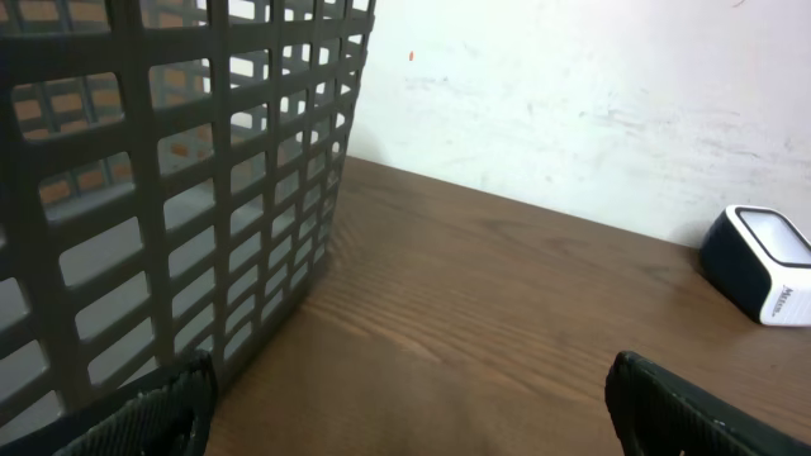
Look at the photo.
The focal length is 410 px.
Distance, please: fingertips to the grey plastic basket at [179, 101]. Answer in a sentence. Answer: From the end effector fingertips to the grey plastic basket at [179, 101] it is 11.4 centimetres.
